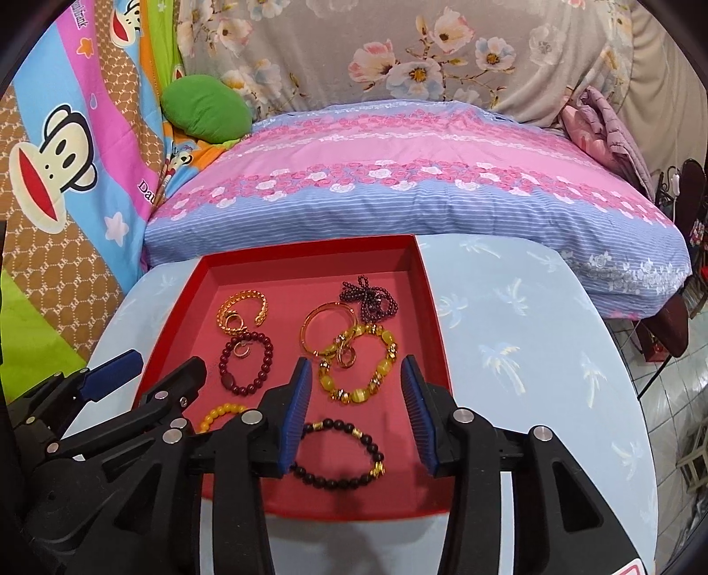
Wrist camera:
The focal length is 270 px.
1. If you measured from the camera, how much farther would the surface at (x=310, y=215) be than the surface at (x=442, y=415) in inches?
12in
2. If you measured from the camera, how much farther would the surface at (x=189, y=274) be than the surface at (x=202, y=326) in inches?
3in
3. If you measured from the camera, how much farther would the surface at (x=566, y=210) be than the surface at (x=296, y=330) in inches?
3in
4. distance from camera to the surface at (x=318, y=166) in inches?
18in
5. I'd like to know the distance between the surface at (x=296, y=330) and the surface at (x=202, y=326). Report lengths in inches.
5in
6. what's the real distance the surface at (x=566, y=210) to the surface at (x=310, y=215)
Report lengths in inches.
16in
